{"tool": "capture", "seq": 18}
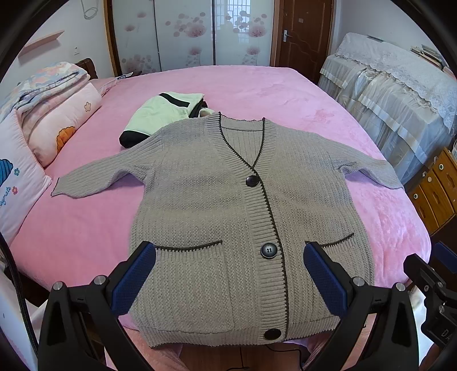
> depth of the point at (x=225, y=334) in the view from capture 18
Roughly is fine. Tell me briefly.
Somewhere near 22 cm.
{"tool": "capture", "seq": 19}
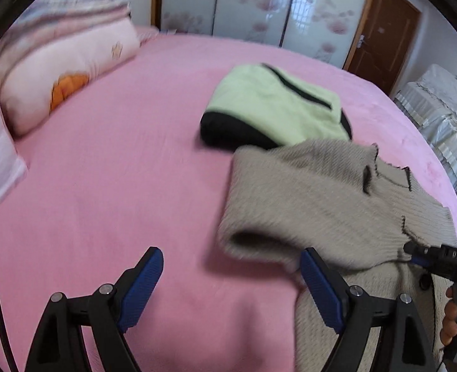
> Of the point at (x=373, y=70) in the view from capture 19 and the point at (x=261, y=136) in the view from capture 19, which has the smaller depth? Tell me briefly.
The point at (x=261, y=136) in the view from capture 19.
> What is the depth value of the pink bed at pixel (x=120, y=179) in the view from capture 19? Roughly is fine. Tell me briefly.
Depth: 24 cm.
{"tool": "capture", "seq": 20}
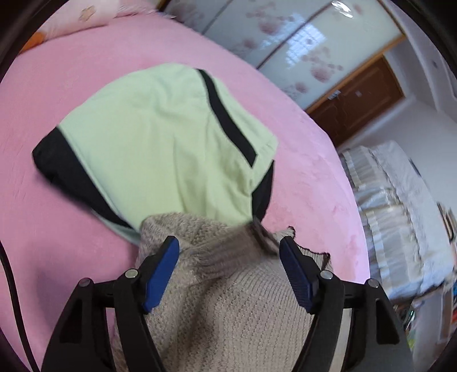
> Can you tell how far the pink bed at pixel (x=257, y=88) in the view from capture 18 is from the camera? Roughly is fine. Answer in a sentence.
I'd say 83 cm.
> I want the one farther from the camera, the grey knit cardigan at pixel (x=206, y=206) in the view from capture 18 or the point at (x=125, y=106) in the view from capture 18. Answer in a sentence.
The point at (x=125, y=106) in the view from capture 18 is more distant.
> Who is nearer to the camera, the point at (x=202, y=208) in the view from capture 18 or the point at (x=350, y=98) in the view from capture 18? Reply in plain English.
Looks like the point at (x=202, y=208) in the view from capture 18.
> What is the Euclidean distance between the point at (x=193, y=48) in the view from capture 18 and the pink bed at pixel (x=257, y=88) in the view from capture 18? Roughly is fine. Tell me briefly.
Looks like 149 cm.
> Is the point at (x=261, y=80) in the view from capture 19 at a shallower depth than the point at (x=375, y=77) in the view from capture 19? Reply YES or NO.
YES
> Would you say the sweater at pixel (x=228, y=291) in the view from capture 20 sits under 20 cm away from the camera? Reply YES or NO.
YES
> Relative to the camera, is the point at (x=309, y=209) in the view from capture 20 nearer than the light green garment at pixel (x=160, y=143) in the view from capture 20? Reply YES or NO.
NO
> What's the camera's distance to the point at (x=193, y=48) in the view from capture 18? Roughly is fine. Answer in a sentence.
Its depth is about 156 cm.
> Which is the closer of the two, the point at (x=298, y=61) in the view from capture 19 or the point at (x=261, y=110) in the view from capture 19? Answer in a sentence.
That would be the point at (x=261, y=110) in the view from capture 19.
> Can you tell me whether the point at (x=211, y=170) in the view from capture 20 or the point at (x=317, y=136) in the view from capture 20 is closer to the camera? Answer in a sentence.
Pretty sure it's the point at (x=211, y=170) in the view from capture 20.
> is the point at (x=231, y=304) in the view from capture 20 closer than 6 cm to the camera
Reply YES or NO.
NO
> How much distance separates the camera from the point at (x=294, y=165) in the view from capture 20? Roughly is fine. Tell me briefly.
About 45 cm.
